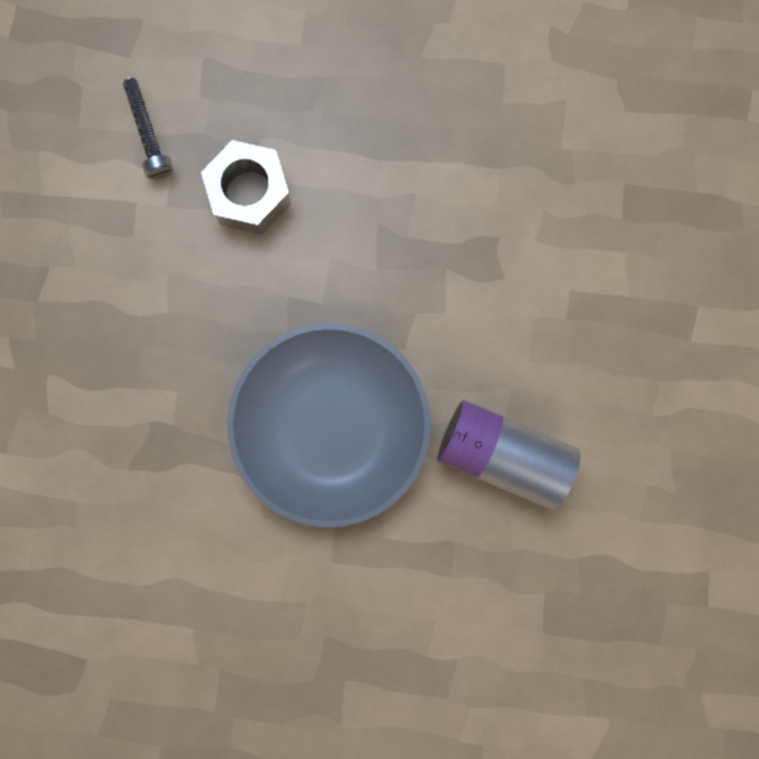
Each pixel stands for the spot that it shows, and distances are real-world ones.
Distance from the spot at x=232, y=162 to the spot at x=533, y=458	20.7 centimeters
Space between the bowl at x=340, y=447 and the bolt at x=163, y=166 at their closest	10.6 centimeters
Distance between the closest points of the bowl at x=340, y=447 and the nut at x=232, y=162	5.6 centimeters
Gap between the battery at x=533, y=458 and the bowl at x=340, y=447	0.6 centimeters
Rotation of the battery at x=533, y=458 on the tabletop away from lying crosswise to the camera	23 deg
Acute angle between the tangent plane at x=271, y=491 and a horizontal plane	50 deg
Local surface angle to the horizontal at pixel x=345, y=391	0 deg
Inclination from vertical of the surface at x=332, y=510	40 deg
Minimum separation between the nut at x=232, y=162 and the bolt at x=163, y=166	1.8 centimeters
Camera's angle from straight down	5 deg
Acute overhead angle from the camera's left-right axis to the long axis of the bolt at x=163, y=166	71 deg
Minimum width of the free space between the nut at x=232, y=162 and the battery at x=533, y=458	13.4 centimeters
